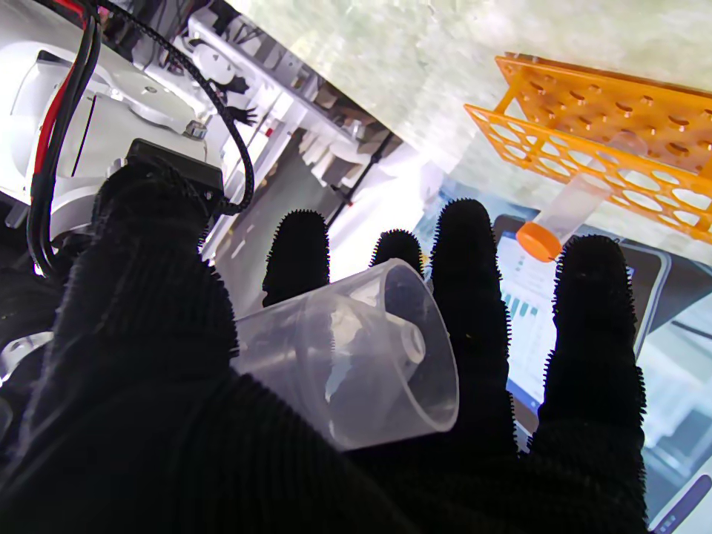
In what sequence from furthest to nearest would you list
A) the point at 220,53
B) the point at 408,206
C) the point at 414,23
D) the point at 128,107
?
the point at 220,53, the point at 408,206, the point at 414,23, the point at 128,107

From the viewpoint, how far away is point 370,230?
1289mm

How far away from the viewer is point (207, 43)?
1.465 metres

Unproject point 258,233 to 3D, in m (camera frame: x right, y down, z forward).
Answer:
(-0.535, -0.187, 2.245)

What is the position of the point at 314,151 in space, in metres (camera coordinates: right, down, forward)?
(-0.220, -0.623, 2.192)

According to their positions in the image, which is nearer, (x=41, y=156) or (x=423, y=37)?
(x=41, y=156)

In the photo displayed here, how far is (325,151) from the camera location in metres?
2.049

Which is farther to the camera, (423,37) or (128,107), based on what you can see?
(423,37)

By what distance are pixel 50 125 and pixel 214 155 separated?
101mm

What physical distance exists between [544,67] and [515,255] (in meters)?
0.644

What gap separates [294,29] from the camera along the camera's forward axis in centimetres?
63.6

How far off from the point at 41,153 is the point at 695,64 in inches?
13.17

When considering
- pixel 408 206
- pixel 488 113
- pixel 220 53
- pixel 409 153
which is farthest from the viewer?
pixel 220 53

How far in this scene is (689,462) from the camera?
1.668 ft

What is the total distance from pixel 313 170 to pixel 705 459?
6.022ft

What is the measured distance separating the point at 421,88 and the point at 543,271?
1.585ft

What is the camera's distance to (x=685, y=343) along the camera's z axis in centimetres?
57.7

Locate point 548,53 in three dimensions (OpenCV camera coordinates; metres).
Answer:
(0.142, -0.157, 0.292)

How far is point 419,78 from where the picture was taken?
1.622ft

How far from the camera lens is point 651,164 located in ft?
0.793

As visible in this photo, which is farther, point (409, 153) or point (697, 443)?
point (409, 153)

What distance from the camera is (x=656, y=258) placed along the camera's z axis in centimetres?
65.9

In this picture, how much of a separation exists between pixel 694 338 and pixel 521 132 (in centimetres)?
48.7
